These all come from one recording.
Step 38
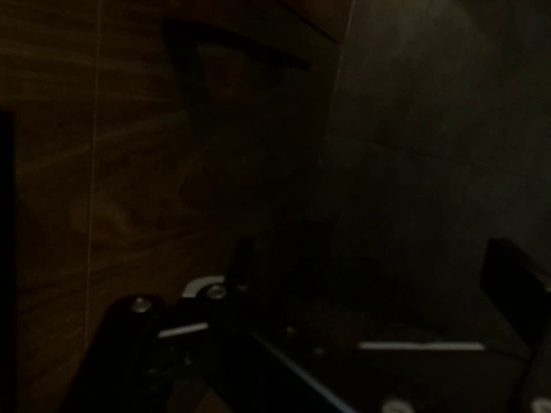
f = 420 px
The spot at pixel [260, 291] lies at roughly 25.0 inches from the camera.
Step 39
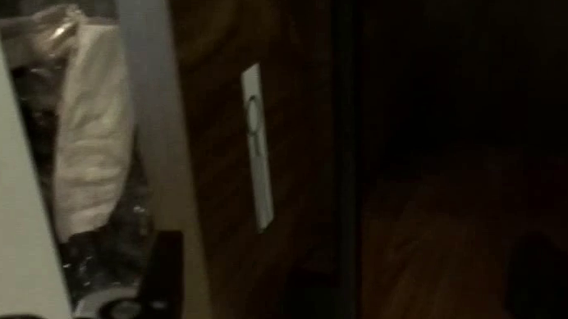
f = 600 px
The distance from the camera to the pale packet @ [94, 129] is 10.1 inches.
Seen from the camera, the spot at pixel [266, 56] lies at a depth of 9.4 inches.
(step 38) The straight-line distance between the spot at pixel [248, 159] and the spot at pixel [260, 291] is 10.3 inches.
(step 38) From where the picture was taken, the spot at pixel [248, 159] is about 17.4 inches away.
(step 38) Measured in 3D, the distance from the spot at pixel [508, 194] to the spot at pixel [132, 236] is 27.9 inches.
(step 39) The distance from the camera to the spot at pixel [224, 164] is 8.6 inches.
